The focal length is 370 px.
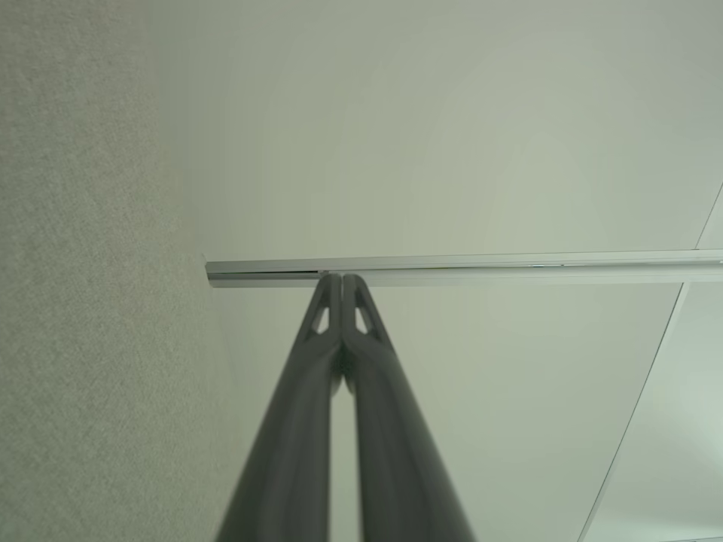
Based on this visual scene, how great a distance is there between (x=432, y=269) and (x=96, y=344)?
2.035 feet

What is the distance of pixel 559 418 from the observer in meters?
0.955

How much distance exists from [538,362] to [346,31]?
31.19 inches

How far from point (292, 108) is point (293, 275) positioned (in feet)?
1.039

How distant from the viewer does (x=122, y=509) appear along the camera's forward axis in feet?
0.745

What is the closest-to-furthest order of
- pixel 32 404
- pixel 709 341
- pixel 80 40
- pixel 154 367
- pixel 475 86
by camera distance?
pixel 32 404 < pixel 80 40 < pixel 154 367 < pixel 475 86 < pixel 709 341

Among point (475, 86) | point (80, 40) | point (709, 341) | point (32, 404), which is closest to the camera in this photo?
point (32, 404)

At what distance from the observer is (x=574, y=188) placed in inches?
26.53

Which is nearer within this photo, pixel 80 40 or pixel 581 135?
pixel 80 40

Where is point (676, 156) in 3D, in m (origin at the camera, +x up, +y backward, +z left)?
(0.205, -0.647, -0.561)

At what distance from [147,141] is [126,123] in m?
0.030

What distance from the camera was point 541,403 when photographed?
0.930m

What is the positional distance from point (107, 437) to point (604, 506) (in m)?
1.403

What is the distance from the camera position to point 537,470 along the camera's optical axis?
1040mm

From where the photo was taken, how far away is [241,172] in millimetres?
653

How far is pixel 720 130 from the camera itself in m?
0.625

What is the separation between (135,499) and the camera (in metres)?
0.242

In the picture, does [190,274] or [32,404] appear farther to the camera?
[190,274]

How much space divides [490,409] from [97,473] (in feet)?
2.942

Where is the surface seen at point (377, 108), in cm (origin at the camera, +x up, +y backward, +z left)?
(27.2, -60.8, -2.7)

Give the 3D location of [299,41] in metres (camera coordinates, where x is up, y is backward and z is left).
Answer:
(0.362, -0.560, 0.097)

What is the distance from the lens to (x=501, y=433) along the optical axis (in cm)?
97.3
